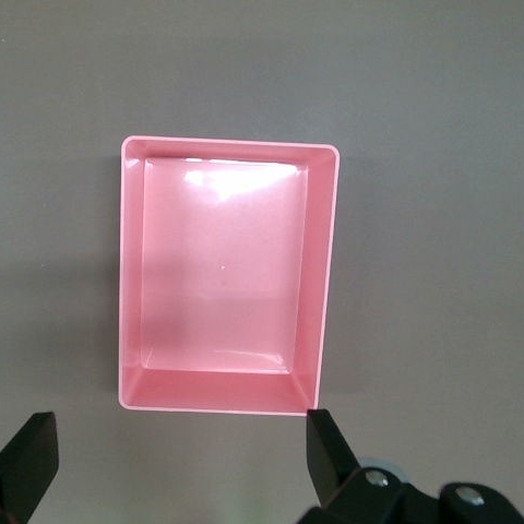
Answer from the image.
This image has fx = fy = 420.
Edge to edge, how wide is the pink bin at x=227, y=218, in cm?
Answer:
24.7 centimetres.
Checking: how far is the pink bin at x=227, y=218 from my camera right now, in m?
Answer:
0.573 metres.
